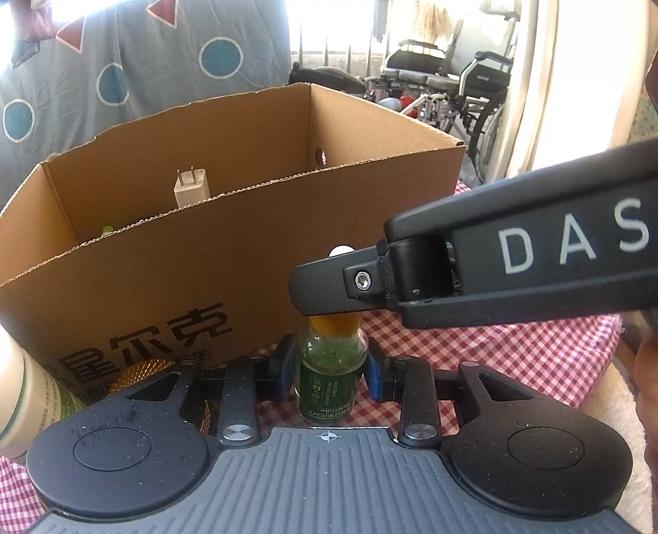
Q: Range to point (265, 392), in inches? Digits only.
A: 4
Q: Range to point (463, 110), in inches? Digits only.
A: 39
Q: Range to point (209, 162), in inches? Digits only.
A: 11
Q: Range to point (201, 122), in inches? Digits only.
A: 10
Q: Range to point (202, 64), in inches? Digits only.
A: 42
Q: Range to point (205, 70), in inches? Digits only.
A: 43
